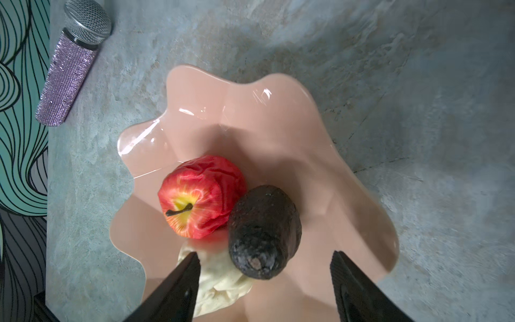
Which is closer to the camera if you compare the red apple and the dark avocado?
That would be the dark avocado.

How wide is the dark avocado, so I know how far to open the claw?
Around 2.2 inches, I'd say.

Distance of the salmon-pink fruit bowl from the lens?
It's 6.1 inches away.

